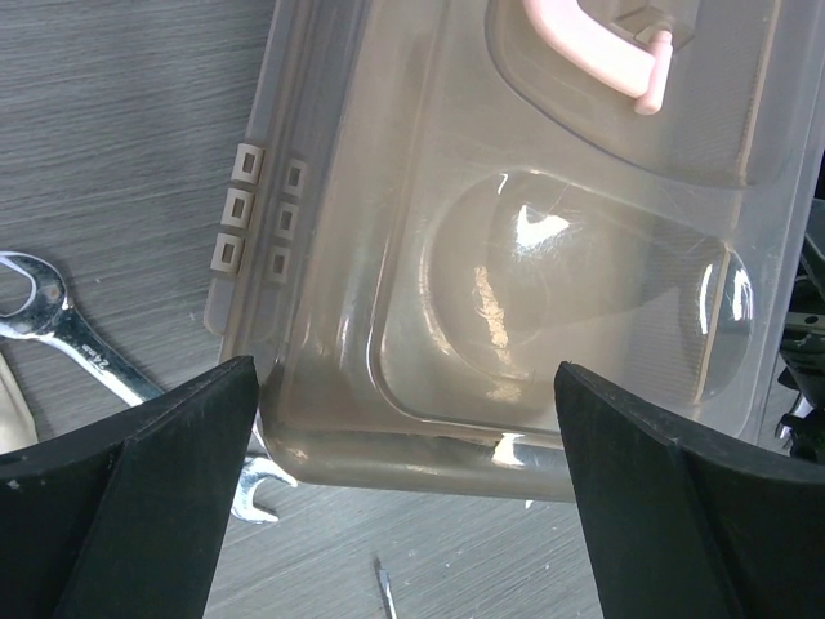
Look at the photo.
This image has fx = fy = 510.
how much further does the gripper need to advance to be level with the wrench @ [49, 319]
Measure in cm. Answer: Around 9.3 centimeters.
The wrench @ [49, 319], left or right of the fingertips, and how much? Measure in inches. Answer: Left by 8.0 inches.
